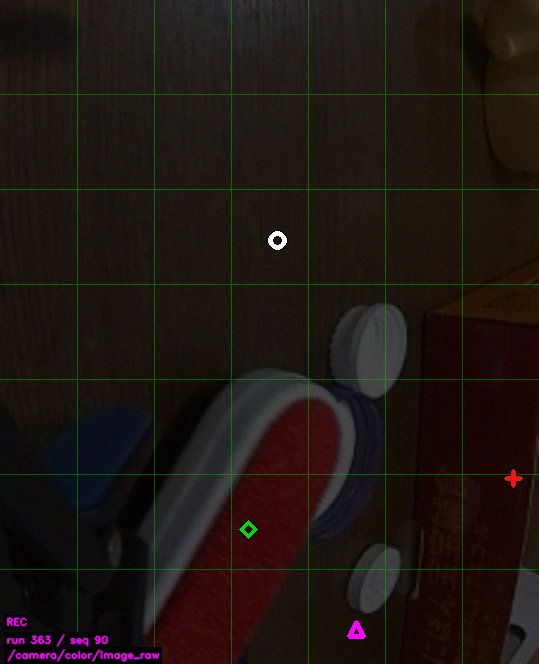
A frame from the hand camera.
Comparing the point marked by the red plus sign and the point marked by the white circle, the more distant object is the point marked by the red plus sign.
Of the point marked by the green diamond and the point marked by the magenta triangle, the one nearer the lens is the point marked by the green diamond.
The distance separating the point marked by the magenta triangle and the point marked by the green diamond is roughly 20.1 cm.
